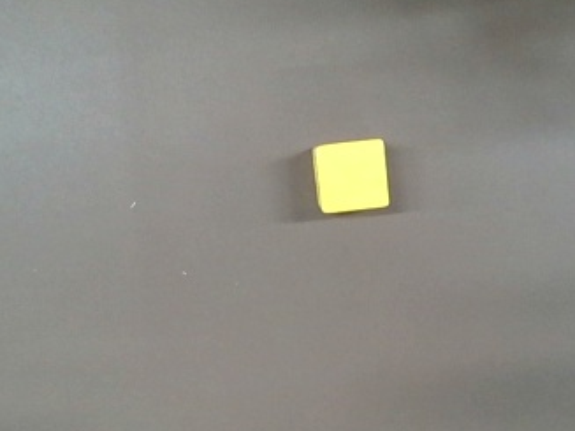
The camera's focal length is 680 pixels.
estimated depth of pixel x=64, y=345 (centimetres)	56.1
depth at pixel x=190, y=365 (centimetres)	56.3
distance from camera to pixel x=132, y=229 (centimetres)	55.3
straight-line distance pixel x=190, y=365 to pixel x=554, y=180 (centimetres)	33.2
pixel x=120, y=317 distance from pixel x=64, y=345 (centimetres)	5.5
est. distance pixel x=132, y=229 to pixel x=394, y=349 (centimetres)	23.8
